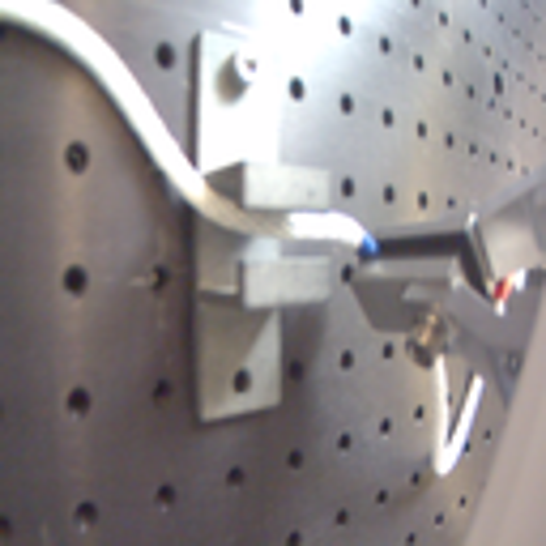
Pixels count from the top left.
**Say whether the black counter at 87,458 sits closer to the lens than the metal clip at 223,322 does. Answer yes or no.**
yes

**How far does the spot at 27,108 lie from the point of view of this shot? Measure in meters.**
0.100

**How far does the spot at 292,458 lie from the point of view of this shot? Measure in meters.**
0.162

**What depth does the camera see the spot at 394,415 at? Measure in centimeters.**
18.7

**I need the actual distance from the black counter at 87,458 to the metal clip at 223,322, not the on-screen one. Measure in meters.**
0.050

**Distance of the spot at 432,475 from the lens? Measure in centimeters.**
20.9

